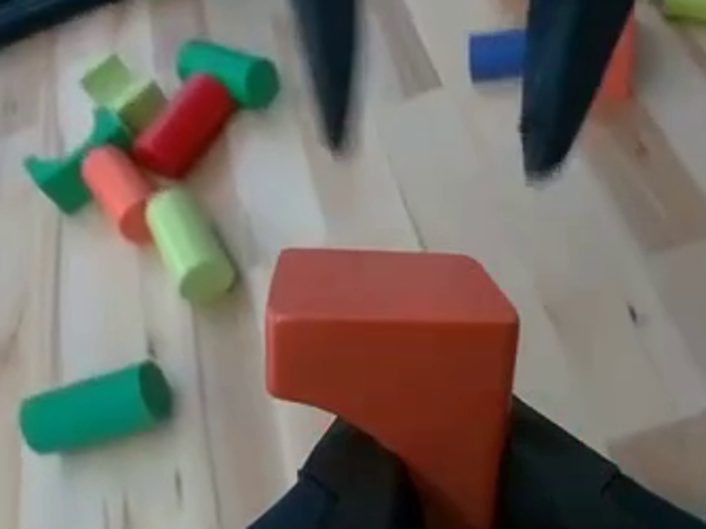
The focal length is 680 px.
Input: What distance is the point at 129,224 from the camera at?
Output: Approximately 37.5 cm
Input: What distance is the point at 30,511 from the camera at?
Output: Approximately 31.6 cm
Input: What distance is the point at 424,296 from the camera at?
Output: Approximately 8.4 cm
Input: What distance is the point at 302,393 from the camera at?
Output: Approximately 7.8 cm
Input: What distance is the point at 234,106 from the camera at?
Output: Approximately 43.3 cm
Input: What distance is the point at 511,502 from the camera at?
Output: Approximately 7.8 cm
